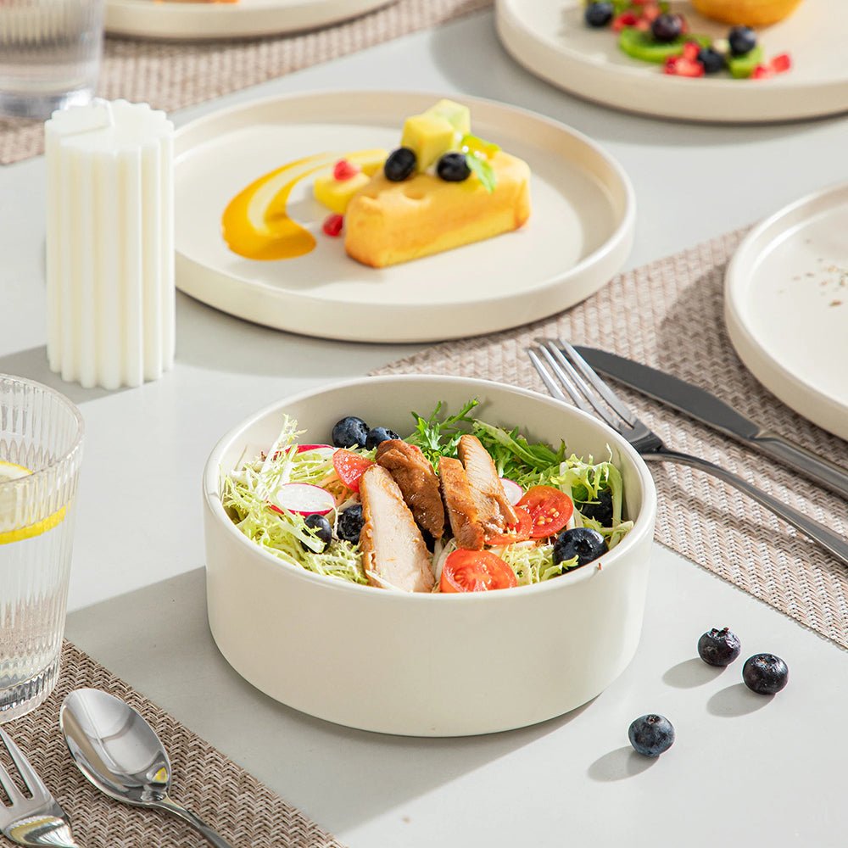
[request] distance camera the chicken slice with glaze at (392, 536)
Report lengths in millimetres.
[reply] Estimated at 683 mm.
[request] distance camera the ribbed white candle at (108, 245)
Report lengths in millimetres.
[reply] Estimated at 830 mm.
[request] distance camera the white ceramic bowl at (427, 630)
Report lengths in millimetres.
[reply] Estimated at 646 mm.
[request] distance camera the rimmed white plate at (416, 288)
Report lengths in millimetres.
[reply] Estimated at 933 mm.
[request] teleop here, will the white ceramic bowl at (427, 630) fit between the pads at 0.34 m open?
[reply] yes
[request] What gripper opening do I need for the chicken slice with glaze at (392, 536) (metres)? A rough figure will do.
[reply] Looks like 0.02 m.
